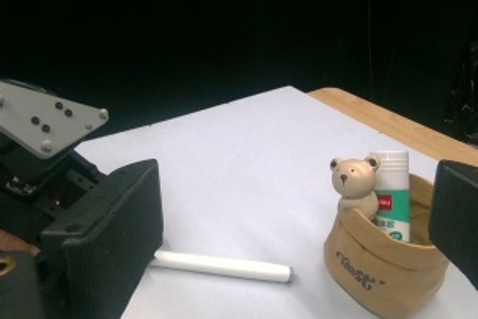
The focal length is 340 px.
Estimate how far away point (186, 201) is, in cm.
34.3
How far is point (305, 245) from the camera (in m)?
0.294
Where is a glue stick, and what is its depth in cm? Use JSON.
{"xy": [393, 214], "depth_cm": 22.5}
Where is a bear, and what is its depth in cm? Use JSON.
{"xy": [354, 172], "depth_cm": 21.0}
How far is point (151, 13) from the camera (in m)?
1.022
